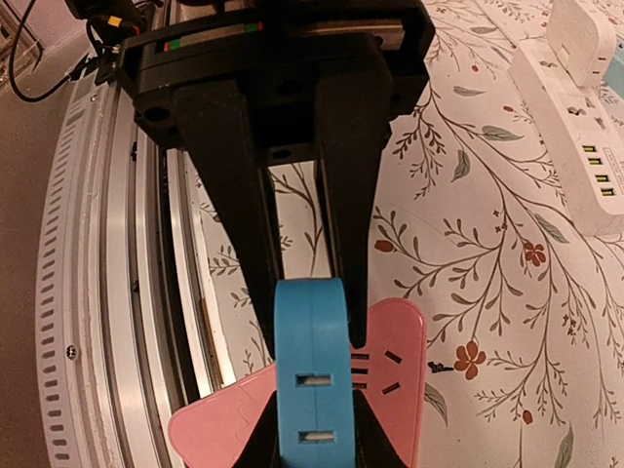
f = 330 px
**Which way does the white adapter at 572,34 need to move, left or right, to be horizontally centred in the photo?**
left

**Quick one: is the gripper right or left of the white power strip at 579,134 in the frame?**
left

**I need the image direction: is the white power strip at 579,134 up or down from the white adapter at 572,34 in this shot?**
down

